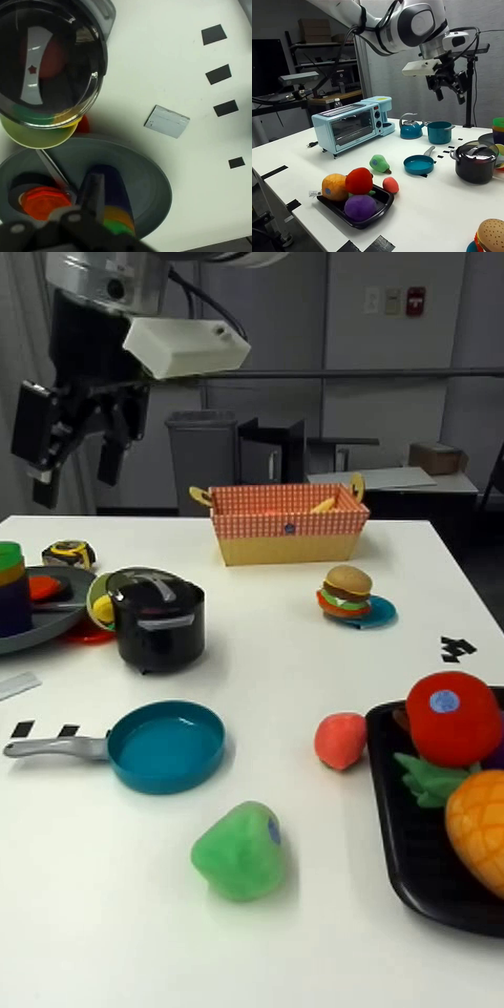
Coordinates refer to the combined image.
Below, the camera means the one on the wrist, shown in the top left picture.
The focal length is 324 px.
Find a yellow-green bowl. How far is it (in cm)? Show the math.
Position in the image: (35, 139)
Edges: (5, 131), (72, 134)
Size in pixels = sqrt((72 - 5)^2 + (134 - 131)^2) = 67 px
True size ≈ 6.9 cm
Depth = focal length * true size / size in pixels = 324 * 6.9 / 67 = 33.4 cm
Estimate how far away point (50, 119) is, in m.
0.318
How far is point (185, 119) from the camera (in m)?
0.425
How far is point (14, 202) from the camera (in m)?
0.463
